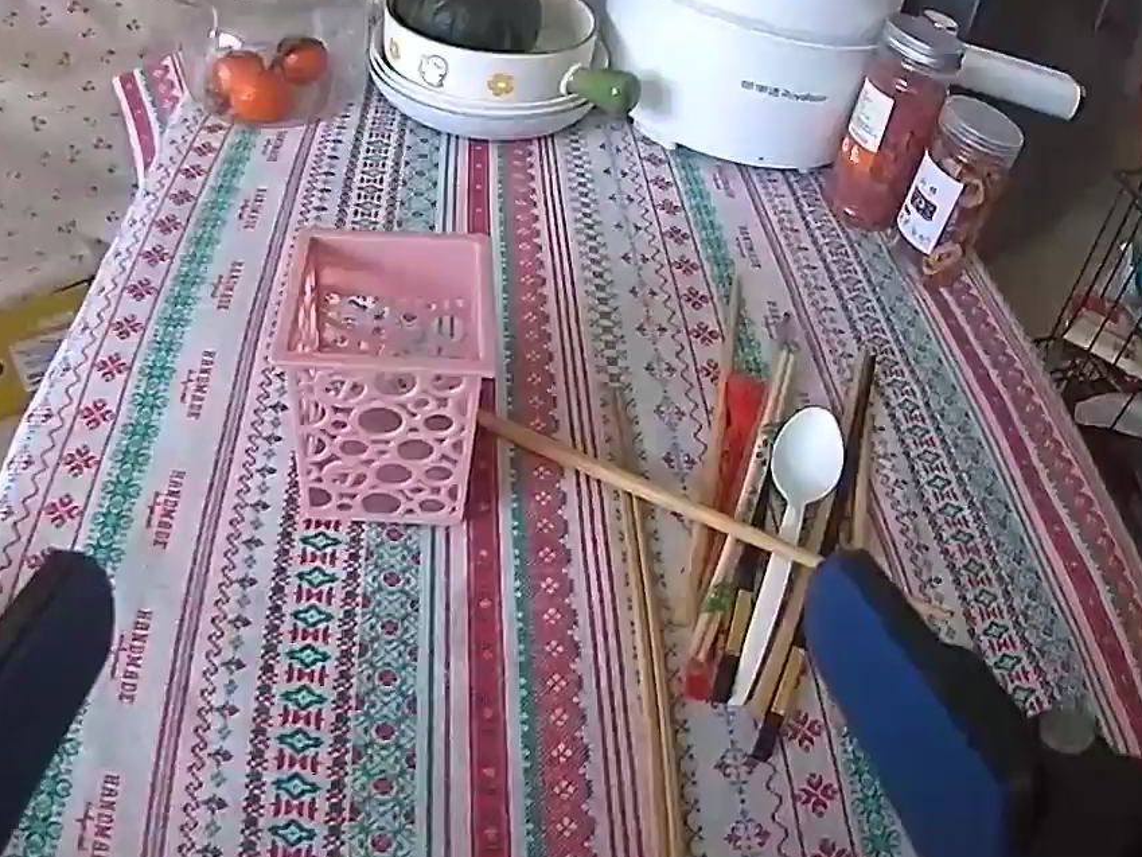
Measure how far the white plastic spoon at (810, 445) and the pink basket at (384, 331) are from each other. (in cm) Around 20.9 centimeters, point to point.
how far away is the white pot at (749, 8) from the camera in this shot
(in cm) Depth: 46.9 centimeters.
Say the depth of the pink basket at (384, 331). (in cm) Approximately 35.2 centimeters.
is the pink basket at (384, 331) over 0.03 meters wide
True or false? true
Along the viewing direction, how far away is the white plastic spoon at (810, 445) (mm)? Depth: 370 millimeters.
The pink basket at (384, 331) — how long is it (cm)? Around 11.6 centimeters, longest side.
